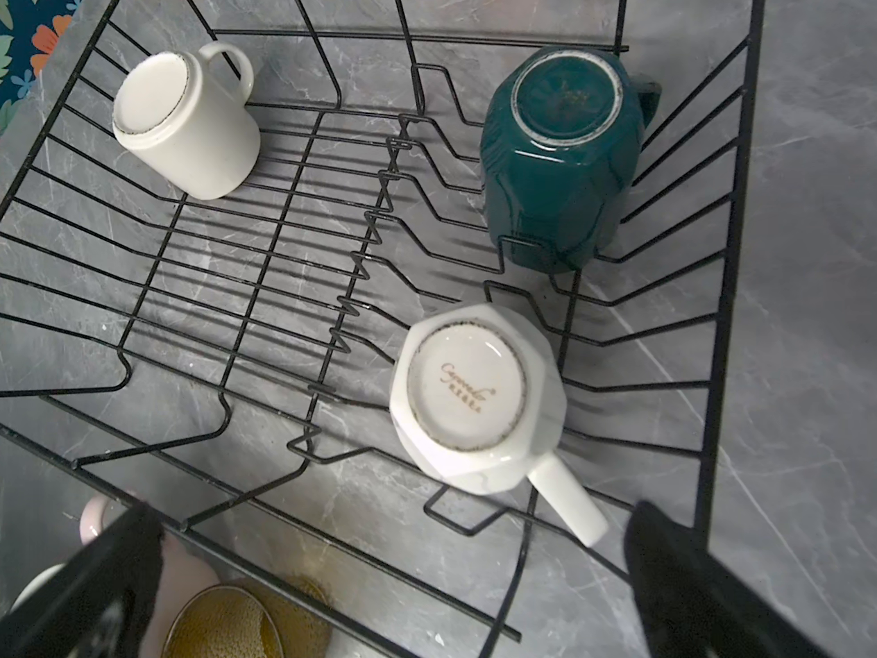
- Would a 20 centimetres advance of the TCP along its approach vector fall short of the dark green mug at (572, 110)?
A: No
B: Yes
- A
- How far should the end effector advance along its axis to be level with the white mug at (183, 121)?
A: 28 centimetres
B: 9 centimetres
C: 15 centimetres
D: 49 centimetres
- A
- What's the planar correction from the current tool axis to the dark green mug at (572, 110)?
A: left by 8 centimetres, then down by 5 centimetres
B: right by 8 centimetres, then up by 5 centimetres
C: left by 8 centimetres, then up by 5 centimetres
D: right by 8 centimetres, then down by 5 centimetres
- B
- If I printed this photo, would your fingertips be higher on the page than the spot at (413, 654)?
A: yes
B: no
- A
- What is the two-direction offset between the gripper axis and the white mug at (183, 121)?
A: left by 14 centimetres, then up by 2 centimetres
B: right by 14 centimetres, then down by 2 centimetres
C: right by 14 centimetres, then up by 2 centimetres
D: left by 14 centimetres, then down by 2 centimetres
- A
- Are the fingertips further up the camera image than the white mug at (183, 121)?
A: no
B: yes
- A
